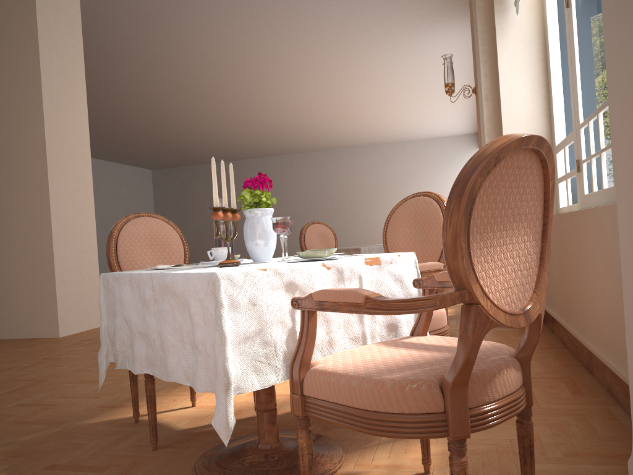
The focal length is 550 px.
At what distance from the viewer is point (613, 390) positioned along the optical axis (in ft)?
7.45

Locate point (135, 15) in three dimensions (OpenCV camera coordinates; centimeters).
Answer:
(-247, -312, 750)

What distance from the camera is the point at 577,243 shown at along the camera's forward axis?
2770mm

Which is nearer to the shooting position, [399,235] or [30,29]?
[399,235]

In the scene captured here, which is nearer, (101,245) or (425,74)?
(425,74)

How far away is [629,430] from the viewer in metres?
1.92

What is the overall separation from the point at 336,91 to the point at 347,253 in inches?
344

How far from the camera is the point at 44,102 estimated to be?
5.24 metres

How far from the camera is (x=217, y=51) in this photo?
9077 millimetres

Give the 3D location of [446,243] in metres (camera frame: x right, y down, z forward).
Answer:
(0.26, 0.00, 1.08)

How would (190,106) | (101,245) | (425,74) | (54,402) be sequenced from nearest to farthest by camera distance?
(54,402) → (425,74) → (190,106) → (101,245)

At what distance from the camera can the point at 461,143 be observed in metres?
18.4

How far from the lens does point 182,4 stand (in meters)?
7.24

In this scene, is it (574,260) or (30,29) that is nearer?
(574,260)

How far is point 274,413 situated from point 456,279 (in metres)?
1.00

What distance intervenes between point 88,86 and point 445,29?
6627 millimetres

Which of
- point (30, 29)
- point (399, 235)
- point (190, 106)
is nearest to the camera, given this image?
point (399, 235)

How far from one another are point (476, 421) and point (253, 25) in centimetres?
794

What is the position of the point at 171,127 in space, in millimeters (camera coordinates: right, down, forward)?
(-3796, -3048, 14353)

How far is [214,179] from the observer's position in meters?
1.57

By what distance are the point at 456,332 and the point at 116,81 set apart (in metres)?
8.69

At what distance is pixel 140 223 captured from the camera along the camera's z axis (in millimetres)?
2521

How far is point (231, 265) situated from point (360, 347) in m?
0.44
